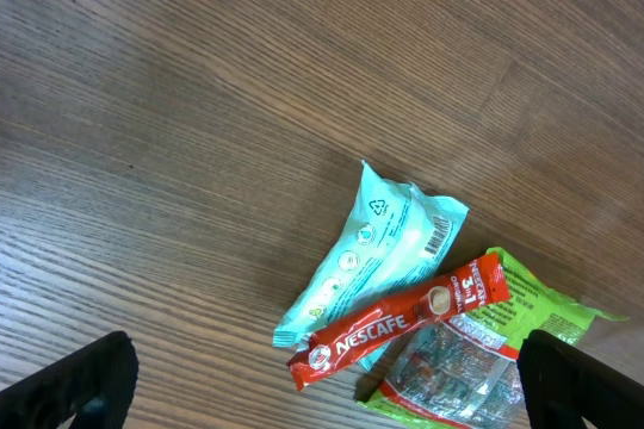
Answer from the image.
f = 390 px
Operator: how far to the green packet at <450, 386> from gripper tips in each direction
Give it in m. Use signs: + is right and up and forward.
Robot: [0.091, -0.170, 0.132]
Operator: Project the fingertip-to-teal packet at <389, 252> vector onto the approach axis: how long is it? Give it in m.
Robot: 0.126
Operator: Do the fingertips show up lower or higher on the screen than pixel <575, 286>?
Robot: lower
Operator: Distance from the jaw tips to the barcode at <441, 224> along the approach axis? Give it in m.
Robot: 0.144
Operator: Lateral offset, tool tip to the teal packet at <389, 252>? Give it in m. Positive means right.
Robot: 0.036
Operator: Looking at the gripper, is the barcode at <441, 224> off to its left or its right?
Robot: right
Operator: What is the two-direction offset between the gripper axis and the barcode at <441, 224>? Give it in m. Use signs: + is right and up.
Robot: [0.071, -0.039]
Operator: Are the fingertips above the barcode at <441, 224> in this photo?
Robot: no
